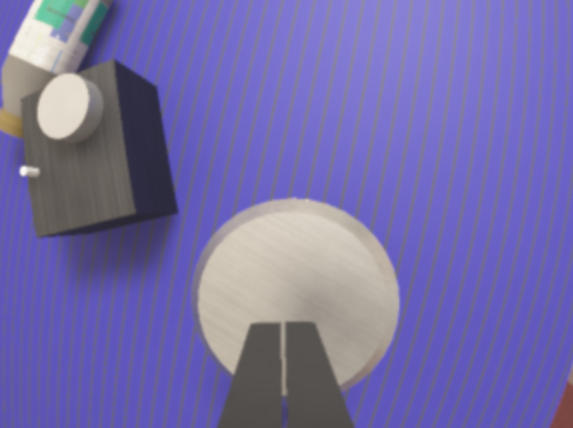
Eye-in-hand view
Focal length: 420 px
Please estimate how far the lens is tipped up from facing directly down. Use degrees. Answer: 8 degrees.
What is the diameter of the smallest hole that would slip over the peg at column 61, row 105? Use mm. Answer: 35 mm.
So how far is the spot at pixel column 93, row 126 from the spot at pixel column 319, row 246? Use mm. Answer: 145 mm.
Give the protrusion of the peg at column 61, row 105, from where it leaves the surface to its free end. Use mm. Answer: 14 mm.
